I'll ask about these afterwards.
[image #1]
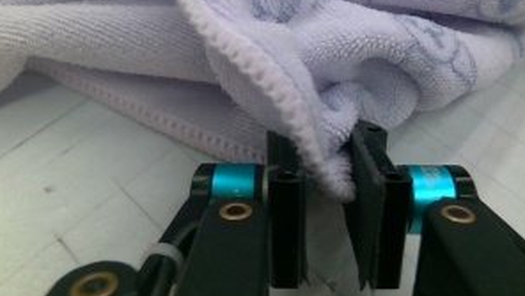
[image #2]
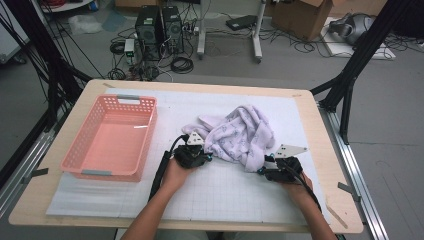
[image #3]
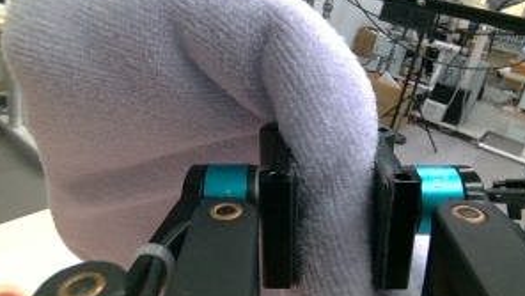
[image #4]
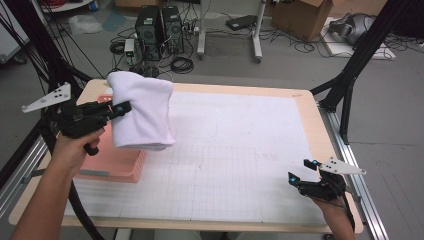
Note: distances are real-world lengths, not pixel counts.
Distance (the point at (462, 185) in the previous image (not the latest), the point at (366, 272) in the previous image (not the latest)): 2.8 cm
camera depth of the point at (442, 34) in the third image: 392.6 cm
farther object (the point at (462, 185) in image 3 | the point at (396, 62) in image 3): The point at (396, 62) in image 3
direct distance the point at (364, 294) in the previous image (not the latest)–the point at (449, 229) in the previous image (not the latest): 2.8 cm
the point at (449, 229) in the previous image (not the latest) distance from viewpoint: 6.6 cm
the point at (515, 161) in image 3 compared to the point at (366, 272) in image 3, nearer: The point at (366, 272) in image 3
